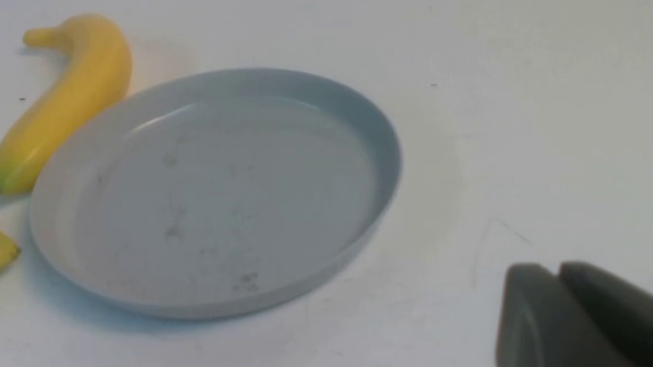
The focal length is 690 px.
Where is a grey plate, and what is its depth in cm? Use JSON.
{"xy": [215, 196], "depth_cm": 36.1}
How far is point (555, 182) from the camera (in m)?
0.34
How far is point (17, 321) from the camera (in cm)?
31.3
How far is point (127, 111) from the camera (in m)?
0.41
